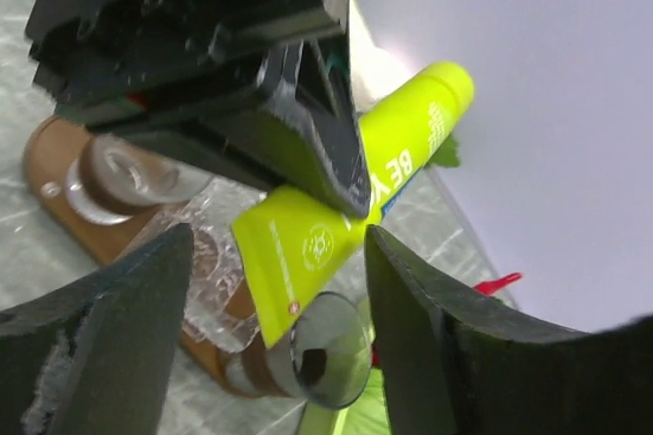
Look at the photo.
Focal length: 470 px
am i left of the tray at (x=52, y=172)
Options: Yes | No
No
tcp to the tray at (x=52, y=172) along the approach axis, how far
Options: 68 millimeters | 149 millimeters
149 millimeters
